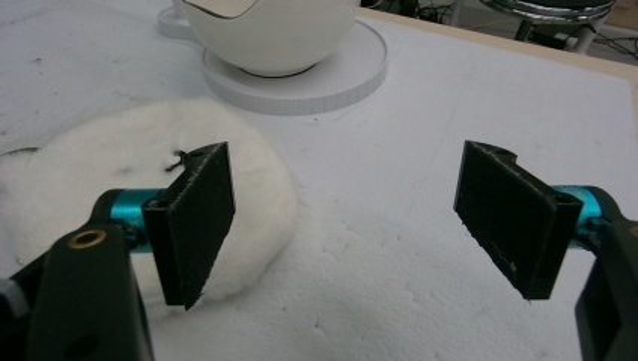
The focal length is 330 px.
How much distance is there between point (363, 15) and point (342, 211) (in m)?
0.293

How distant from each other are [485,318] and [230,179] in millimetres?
131

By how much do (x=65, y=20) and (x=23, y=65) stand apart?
0.341ft

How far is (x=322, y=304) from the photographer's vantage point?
6.09 inches

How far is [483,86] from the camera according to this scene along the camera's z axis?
0.280m

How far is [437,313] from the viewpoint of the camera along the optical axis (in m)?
0.152

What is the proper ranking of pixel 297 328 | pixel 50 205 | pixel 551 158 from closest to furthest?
1. pixel 297 328
2. pixel 50 205
3. pixel 551 158

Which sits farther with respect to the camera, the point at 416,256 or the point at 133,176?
the point at 133,176

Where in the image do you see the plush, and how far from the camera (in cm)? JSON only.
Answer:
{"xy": [112, 161], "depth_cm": 21.9}

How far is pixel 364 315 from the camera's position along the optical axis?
0.151m

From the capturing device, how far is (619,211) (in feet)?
0.259

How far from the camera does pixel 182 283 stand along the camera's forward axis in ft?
0.248

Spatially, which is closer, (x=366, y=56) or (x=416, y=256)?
(x=416, y=256)

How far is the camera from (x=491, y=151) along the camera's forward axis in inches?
3.79

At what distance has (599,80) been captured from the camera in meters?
0.286

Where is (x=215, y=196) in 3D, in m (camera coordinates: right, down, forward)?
(-0.030, 0.005, 0.097)

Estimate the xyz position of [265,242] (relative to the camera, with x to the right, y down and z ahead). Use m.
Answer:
(-0.029, 0.034, 0.177)

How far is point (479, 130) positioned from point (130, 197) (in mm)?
233
